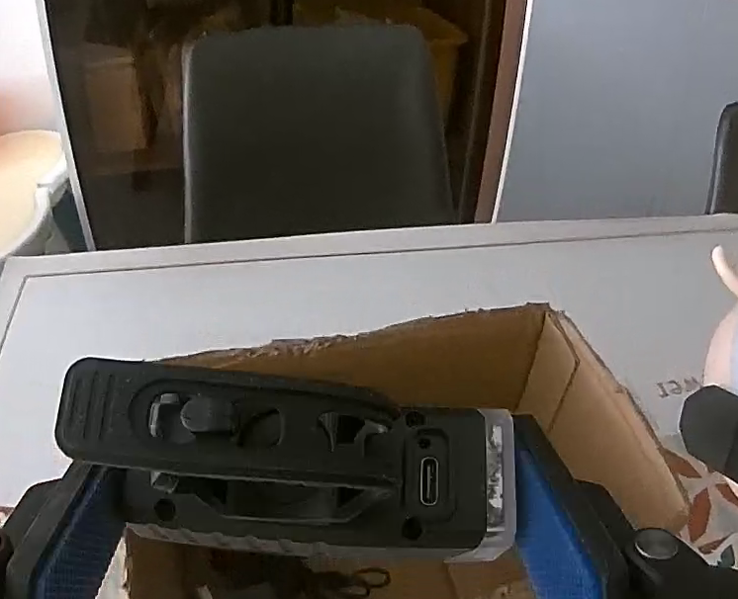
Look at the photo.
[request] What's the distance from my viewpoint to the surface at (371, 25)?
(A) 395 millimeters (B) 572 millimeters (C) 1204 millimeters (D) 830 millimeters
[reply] D
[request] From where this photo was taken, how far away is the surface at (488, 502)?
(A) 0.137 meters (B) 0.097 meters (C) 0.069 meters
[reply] B
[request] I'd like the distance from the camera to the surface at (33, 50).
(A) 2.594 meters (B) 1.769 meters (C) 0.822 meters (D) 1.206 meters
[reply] D
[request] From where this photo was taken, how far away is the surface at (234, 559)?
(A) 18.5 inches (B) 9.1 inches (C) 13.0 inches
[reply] C
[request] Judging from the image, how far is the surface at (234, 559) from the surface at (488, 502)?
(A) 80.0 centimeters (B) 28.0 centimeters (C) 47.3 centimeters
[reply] B
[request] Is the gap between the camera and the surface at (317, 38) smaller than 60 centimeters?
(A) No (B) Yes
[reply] A
